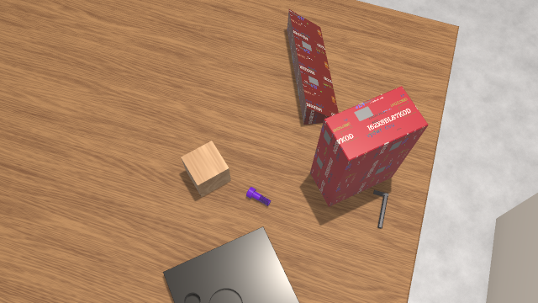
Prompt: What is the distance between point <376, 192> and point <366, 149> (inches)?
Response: 5.4

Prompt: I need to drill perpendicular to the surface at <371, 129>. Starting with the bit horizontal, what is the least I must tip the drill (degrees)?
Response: 90

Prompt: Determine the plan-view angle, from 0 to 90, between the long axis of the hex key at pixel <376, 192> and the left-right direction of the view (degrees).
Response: 75

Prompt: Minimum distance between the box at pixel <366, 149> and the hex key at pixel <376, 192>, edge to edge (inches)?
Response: 0.2

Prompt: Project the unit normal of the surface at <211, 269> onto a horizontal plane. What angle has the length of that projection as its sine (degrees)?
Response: 0

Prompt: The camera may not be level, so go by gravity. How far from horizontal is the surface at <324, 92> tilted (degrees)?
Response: 43

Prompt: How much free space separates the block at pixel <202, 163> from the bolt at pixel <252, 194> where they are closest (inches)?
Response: 1.0

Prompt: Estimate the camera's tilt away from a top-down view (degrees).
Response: 24

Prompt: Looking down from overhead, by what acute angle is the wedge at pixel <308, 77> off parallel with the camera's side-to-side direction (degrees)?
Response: 83

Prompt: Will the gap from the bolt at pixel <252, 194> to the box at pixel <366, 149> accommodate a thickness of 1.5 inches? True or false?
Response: true

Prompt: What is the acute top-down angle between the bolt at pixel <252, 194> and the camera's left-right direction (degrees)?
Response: 31

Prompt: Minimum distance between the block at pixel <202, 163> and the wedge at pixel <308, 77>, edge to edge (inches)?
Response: 4.4

